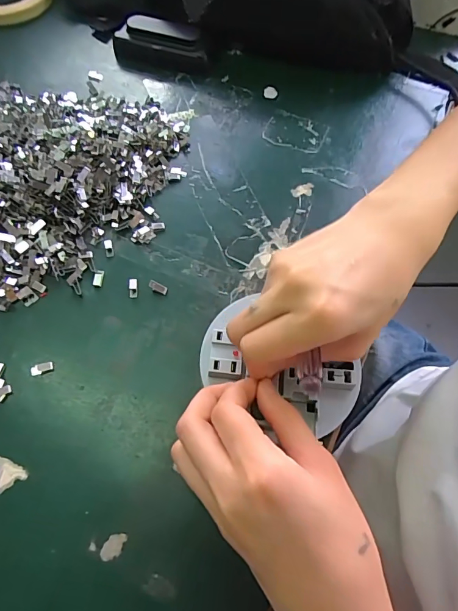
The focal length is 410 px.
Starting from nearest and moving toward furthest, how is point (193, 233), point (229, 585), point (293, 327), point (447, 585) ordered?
point (293, 327), point (229, 585), point (447, 585), point (193, 233)

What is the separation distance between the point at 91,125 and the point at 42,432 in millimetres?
259

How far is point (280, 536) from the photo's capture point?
17.9 centimetres

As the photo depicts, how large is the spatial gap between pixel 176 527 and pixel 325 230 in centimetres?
19.4

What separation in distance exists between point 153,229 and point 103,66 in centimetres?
23.1

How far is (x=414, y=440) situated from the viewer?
0.34m

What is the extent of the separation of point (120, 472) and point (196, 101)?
348mm

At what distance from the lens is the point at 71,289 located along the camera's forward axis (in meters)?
0.30

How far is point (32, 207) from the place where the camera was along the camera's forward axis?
0.31m

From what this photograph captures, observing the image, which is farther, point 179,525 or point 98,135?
point 98,135

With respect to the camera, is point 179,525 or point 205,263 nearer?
point 179,525

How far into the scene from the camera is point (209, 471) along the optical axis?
0.20 m

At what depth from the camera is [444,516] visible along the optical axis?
0.892ft

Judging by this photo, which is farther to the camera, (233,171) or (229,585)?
(233,171)

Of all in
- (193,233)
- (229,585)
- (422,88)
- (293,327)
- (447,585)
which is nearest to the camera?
(293,327)

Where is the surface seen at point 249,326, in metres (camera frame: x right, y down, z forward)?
(0.011, 0.011, 0.217)

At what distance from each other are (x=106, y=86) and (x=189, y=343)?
0.971ft

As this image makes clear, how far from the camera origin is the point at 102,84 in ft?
1.35

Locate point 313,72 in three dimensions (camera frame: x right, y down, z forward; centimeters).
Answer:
(8.8, -24.6, 42.8)

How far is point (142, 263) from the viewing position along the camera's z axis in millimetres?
317

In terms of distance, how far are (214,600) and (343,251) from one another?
0.20m

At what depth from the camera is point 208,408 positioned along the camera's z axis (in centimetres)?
22.5

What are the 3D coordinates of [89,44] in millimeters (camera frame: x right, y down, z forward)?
(-157, -295, 447)
